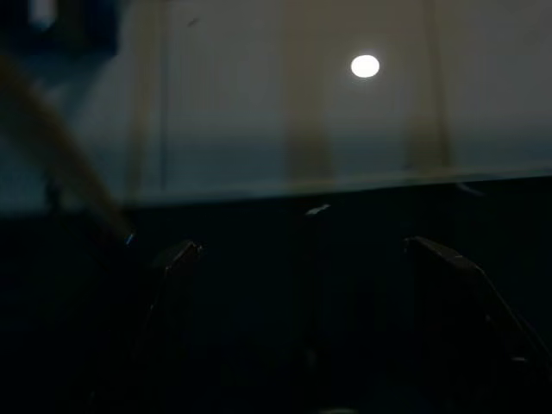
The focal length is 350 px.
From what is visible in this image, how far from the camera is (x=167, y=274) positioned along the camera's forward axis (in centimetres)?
8.3
